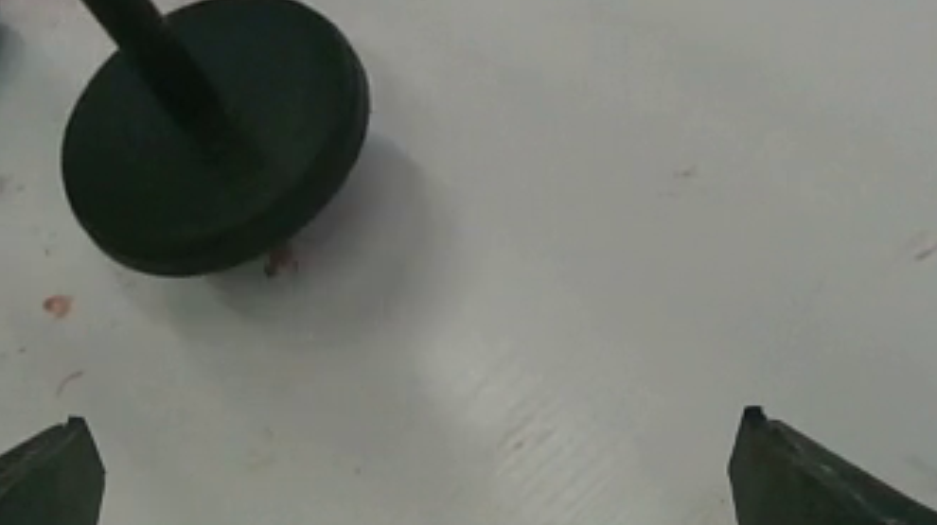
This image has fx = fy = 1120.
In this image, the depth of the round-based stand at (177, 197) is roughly 36.1 centimeters.
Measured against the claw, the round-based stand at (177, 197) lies left.
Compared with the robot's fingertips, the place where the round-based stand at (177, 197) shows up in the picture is higher.
